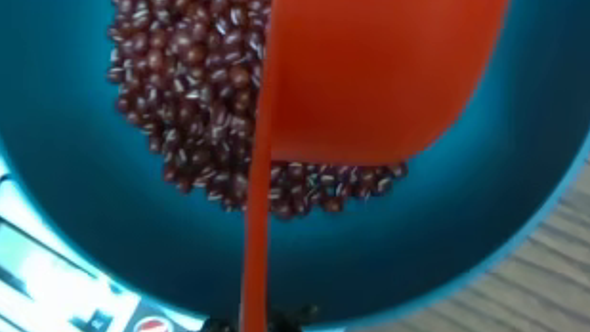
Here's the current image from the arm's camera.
Query: is the surface at column 21, row 252 nearer to camera compared to the surface at column 550, row 195
Format: JSON
Result: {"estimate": false}
Query: Along the viewing direction, how far away is the surface at column 325, row 197 in centimetres? Format: JSON
Result: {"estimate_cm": 21.0}
Query: So how much further back is the surface at column 167, row 88 than the surface at column 335, row 4, then in centimetres? Format: JSON
Result: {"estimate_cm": 10.9}
